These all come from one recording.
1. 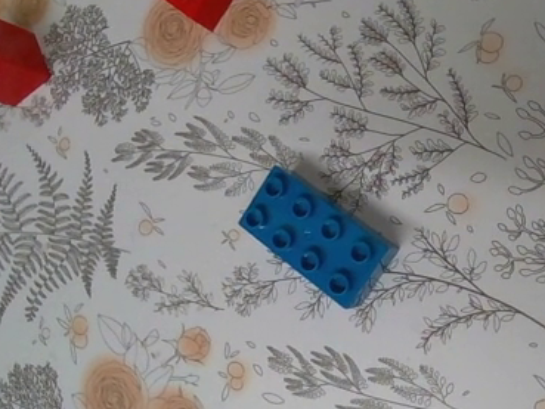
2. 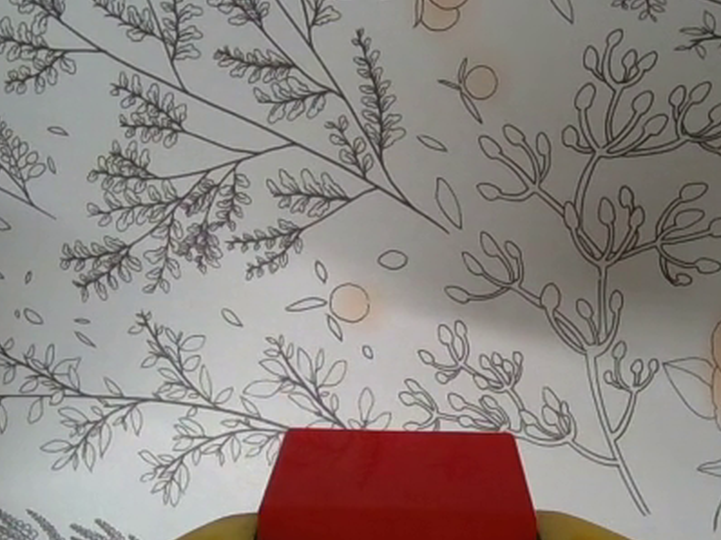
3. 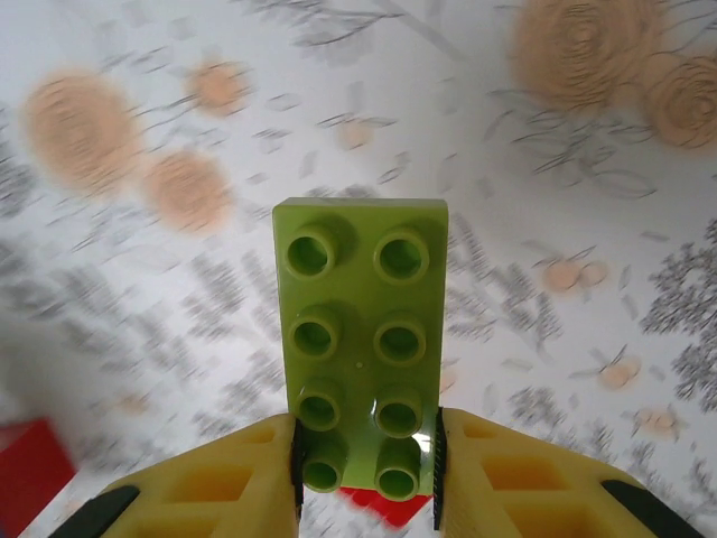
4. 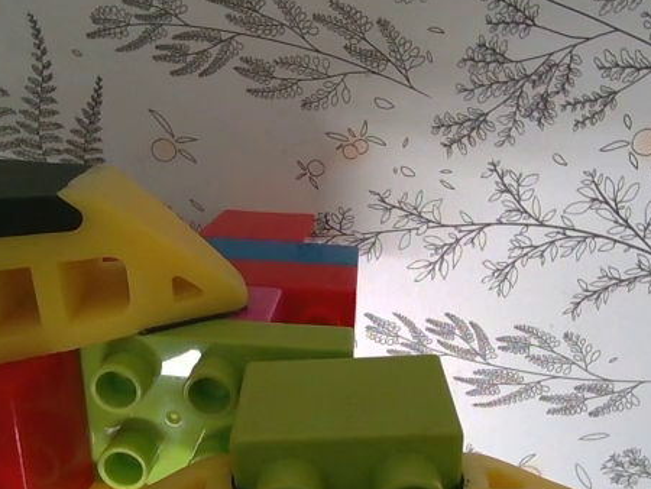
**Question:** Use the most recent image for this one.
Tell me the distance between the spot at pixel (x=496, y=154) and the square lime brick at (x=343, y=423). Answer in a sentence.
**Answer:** The real-world distance between the spot at pixel (x=496, y=154) and the square lime brick at (x=343, y=423) is approximately 13.4 cm.

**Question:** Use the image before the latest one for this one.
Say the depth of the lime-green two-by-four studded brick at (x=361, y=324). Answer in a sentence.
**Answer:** As far as I can tell, the lime-green two-by-four studded brick at (x=361, y=324) is 8.2 cm from the camera.

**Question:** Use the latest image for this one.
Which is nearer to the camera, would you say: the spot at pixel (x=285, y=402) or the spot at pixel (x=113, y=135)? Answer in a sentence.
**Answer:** In the comparison between the spot at pixel (x=285, y=402) and the spot at pixel (x=113, y=135), the closer to the camera is the spot at pixel (x=285, y=402).

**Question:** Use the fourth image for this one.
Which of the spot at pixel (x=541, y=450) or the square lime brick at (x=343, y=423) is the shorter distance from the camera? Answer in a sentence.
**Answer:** Of the spot at pixel (x=541, y=450) and the square lime brick at (x=343, y=423), nearest the camera position is the square lime brick at (x=343, y=423).

